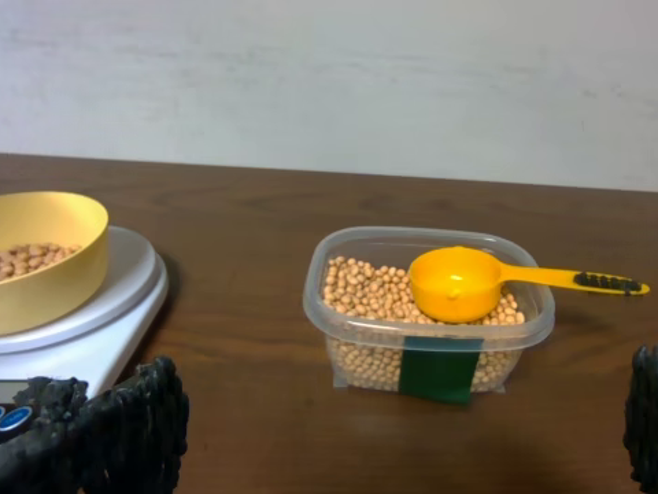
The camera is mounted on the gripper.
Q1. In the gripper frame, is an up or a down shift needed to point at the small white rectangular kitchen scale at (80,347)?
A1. Down.

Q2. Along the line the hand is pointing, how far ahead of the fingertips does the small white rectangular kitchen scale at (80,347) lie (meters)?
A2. 0.153 m.

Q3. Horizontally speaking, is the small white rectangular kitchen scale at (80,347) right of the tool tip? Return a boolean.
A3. False

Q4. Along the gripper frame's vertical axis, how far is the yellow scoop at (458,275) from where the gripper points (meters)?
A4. Down 0.072 m.

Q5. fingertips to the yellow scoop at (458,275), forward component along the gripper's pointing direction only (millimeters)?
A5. 193 mm.

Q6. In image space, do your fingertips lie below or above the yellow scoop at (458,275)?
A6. Below.

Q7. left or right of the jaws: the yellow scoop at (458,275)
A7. Right.

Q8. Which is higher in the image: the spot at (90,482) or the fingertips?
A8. The fingertips.

